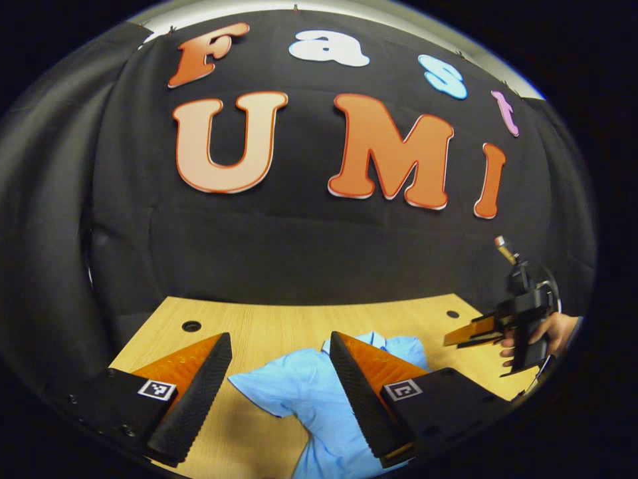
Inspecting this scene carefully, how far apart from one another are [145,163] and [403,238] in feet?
2.69

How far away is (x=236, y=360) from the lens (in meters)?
0.38

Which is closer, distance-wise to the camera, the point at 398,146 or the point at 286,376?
the point at 286,376

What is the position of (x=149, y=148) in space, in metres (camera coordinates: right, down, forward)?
(-0.485, -0.323, 0.428)

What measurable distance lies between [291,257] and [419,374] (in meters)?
0.52

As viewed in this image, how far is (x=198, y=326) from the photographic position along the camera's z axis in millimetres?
463

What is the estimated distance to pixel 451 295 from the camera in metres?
0.79

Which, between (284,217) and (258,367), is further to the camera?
(284,217)

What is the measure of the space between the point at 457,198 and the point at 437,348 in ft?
1.63

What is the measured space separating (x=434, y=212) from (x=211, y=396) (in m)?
0.66

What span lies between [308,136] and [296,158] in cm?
7.1

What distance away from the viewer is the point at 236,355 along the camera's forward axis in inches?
15.53

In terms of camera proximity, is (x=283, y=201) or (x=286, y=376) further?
(x=283, y=201)

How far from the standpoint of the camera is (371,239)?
1.922 ft

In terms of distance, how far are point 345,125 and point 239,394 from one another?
720 mm

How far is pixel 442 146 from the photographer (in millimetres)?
495

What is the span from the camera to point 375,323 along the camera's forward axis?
59.3 centimetres

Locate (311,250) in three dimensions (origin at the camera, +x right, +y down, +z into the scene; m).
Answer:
(-0.020, 0.034, 0.578)

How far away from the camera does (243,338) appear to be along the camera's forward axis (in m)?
0.46

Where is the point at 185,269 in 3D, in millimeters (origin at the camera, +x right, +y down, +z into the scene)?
(-413, 106, 562)

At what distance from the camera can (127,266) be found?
472 millimetres
